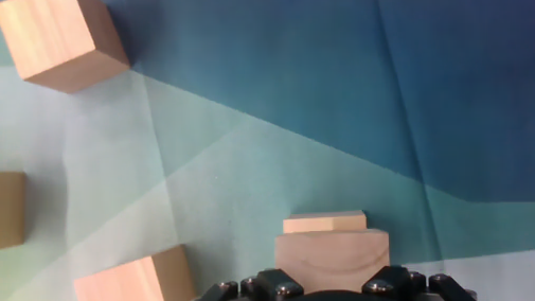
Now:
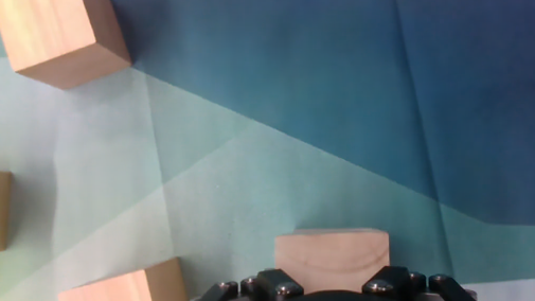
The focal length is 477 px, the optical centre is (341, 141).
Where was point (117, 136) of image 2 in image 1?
[120, 134]
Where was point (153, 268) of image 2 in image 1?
[159, 255]
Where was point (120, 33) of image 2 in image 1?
[118, 38]
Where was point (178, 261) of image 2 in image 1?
[183, 247]
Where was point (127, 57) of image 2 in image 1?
[126, 61]
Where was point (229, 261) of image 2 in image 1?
[230, 245]
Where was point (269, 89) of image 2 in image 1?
[260, 84]
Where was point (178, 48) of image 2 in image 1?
[173, 49]
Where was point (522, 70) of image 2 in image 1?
[499, 56]
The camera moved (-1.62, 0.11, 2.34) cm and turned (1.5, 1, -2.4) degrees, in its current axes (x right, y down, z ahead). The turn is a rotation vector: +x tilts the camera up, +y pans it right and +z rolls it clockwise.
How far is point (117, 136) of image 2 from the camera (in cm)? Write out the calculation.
Match in image 1: (120, 134)
Lens distortion: small
Corrected for the turn = (120, 134) rotated by (-1.5, -1, 2.4) degrees = (110, 137)
Disparity in x = 110 - 117 = -7 px, too small to triangulate
Estimated depth ≈ 37.5 cm
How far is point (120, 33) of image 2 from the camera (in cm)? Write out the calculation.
Match in image 1: (118, 38)
Lens distortion: small
Corrected for the turn = (118, 38) rotated by (-1.5, -1, 2.4) degrees = (113, 41)
Disparity in y = 41 - 33 = 8 px, too small to triangulate
Estimated depth ≈ 38.1 cm
